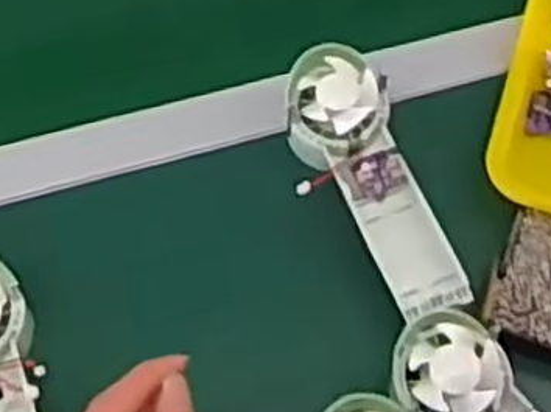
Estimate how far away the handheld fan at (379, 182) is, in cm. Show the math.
Edge pixels: (311, 48), (421, 315)
Real size ≈ 17.2 cm
Apparent size = √((421 - 311)² + (315 - 48)²) = 289 px
Focal length ≈ 1050 px
Depth = focal length × real size / apparent size = 1050 × 17.2 / 289 = 62.5 cm
